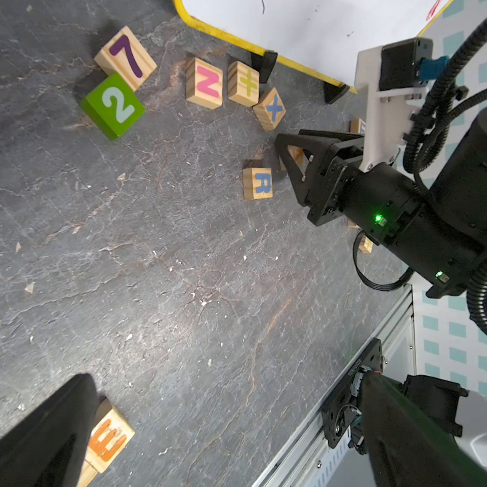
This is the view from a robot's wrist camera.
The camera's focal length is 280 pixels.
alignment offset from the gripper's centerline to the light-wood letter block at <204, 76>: left: 18 mm; up: 90 mm
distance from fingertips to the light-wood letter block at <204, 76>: 226 mm
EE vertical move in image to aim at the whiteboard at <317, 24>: up
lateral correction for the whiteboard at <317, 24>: right: 88 mm
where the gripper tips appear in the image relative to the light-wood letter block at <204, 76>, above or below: below
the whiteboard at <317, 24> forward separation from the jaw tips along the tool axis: 266 mm
